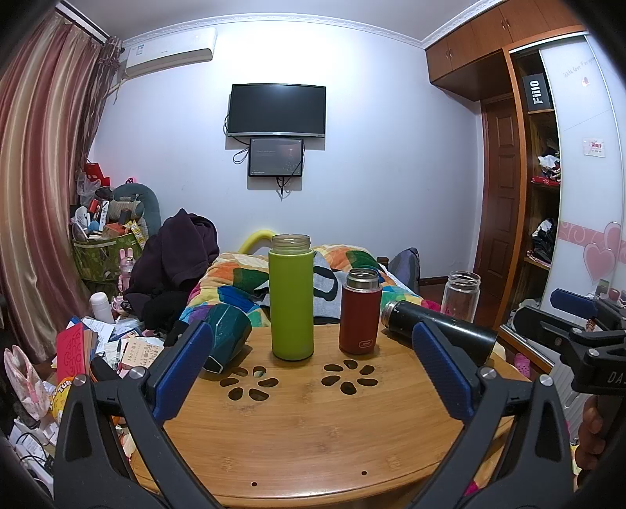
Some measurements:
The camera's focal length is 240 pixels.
Let me know how far beyond the spot at (382, 356) the spot at (250, 206) sits along the viewing direction. 4.7 ft
From the spot at (173, 420), how far is the spot at (193, 70)? 7.3 ft
Range to the spot at (173, 420)? 0.6 ft
how far away is the spot at (193, 70) from the camera in this shot 4.5 ft
I need to know which is nearer the camera, the spot at (383, 382) or the spot at (157, 195). the spot at (383, 382)
